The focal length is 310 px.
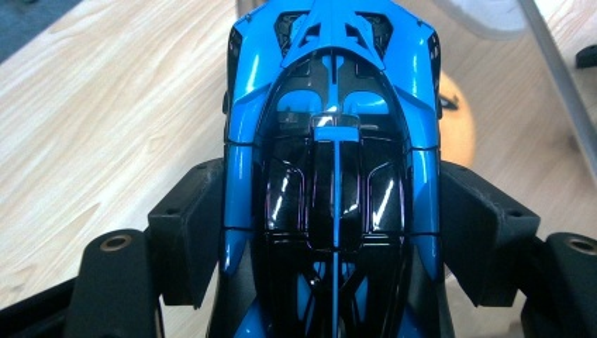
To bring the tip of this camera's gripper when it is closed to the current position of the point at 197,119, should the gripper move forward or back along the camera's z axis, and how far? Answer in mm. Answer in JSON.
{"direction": "forward", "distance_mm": 184}

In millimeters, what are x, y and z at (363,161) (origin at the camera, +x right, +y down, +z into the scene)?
(16, -2, 77)

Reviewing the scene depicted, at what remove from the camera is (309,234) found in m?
0.074

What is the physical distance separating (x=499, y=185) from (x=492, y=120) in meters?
0.063

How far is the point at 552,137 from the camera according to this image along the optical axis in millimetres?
281

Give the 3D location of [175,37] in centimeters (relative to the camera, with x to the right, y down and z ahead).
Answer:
(-13.1, -14.1, 32.4)

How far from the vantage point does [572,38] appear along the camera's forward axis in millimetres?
308

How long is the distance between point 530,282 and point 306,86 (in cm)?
6.8

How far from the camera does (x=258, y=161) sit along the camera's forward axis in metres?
0.080

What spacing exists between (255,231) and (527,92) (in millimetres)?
331

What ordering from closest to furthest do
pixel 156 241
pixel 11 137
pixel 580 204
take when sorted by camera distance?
pixel 156 241 → pixel 580 204 → pixel 11 137

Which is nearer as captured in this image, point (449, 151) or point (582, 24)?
point (449, 151)

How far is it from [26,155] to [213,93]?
0.190 metres

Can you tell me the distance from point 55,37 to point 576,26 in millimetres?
550

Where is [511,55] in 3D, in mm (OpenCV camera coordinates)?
(215, -115, 306)

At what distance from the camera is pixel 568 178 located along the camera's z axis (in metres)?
0.271

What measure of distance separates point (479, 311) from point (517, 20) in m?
0.291

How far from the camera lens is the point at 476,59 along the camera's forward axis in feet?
1.002

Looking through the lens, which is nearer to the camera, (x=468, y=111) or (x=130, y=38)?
(x=468, y=111)

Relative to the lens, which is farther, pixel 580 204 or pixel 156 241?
pixel 580 204

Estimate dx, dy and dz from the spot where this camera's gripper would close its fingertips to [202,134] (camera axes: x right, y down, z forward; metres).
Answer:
(-0.102, -0.041, 0.180)

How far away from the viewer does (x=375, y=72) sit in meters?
0.083

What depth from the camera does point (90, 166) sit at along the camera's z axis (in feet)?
0.946

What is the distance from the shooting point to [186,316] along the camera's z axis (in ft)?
0.822

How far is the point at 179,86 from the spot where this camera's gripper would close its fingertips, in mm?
251

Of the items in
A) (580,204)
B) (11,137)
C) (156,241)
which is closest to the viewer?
(156,241)

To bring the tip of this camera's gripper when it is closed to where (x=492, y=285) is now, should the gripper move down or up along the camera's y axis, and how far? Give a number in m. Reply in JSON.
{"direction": "down", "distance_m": 0.019}
